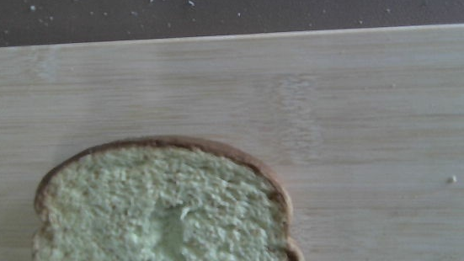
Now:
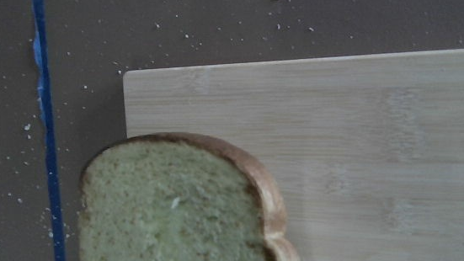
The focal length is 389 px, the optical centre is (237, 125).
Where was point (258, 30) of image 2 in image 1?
[126, 2]
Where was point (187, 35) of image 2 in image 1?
[33, 7]
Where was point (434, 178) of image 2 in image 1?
[334, 183]
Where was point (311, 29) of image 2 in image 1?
[191, 2]
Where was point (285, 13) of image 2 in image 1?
out of view
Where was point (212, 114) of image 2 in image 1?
[64, 107]
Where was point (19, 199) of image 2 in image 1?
out of view
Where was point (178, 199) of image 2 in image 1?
moved
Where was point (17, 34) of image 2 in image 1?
out of view
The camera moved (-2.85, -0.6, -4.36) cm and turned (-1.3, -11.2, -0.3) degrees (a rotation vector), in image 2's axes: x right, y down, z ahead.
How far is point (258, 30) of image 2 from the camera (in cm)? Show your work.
Match in image 1: (126, 2)
Lens distortion: small
Corrected for the turn = (126, 2) rotated by (1.3, 11.2, 0.3) degrees = (205, -4)
Parallax in x = 205 - 258 = -53 px
Pixels from centre = 205 - 237 = -32 px
Depth = (focal length × move right - pixels from centre × move ahead) / parallax = (389 × (-2.85) - (-32) × (-4.36)) / (-53) = (-1108.65 - 139.52) / (-53) = -1248.17 / (-53) = 23.6 cm
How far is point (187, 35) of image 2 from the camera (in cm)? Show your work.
Match in image 1: (33, 7)
Lens distortion: small
Corrected for the turn = (33, 7) rotated by (1.3, 11.2, 0.3) degrees = (122, 6)
Parallax in x = 122 - 187 = -65 px
Pixels from centre = 122 - 237 = -115 px
Depth = (focal length × move right - pixels from centre × move ahead) / parallax = (389 × (-2.85) - (-115) × (-4.36)) / (-65) = (-1108.65 - 501.4) / (-65) = -1610.05 / (-65) = 24.8 cm
